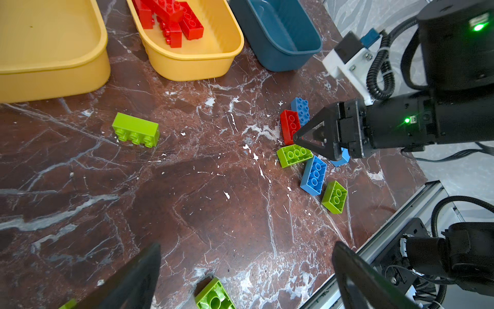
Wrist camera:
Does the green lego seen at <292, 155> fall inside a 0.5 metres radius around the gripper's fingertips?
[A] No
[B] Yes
B
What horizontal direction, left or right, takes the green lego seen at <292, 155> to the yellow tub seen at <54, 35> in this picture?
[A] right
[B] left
B
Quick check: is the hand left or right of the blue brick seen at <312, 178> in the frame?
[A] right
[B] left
B
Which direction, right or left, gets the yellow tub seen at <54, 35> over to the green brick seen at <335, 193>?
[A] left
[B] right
B
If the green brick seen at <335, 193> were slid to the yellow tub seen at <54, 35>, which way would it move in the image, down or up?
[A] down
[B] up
B
